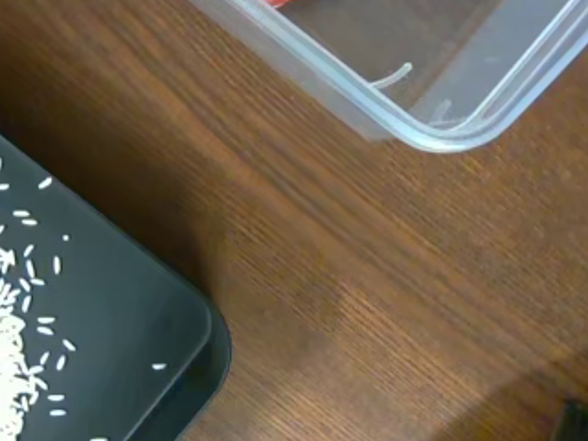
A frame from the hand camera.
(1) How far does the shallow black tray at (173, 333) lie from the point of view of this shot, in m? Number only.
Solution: 0.242
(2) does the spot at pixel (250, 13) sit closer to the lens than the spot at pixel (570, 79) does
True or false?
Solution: true
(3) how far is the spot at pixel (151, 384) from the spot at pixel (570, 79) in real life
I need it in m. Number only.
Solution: 0.215
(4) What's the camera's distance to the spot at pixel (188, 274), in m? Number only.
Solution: 0.246
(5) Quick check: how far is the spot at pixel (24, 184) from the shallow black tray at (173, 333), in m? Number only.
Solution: 0.085
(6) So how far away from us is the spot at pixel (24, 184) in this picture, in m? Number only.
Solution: 0.235
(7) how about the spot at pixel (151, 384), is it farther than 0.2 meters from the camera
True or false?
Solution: true
